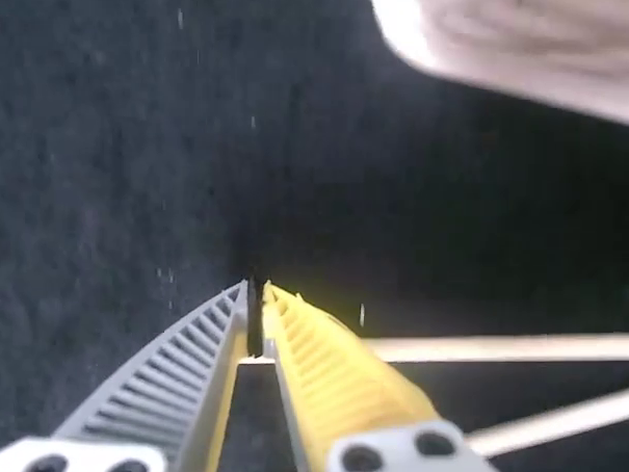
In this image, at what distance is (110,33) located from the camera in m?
0.101

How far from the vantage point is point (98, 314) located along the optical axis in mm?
121

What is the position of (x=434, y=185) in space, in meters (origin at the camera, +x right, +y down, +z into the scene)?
(0.029, -0.012, 0.116)

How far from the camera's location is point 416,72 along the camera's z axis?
0.107 m

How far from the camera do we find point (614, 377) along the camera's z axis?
0.135 m

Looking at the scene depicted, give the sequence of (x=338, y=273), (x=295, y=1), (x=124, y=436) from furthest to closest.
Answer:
(x=338, y=273)
(x=295, y=1)
(x=124, y=436)

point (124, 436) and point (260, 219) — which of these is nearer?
point (124, 436)

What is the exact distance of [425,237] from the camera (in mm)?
120

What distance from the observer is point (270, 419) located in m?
0.133

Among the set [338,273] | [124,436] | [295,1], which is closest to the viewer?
[124,436]

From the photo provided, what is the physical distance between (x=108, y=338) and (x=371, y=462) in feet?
0.260

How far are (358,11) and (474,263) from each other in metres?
0.067

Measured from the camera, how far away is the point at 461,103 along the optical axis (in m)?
0.110

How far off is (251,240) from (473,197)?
56 millimetres

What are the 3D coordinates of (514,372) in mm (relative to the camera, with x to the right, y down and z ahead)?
(55, 38, 133)

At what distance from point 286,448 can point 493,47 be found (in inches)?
4.61

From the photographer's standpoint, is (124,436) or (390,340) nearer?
(124,436)

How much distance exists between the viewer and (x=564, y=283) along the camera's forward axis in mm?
125

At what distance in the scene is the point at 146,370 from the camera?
9.3 cm

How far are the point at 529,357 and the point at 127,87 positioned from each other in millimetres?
123

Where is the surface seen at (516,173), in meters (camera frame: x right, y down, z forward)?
(0.049, -0.015, 0.116)

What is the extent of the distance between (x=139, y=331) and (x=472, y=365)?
3.53 inches

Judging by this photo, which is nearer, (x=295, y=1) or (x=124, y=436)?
(x=124, y=436)
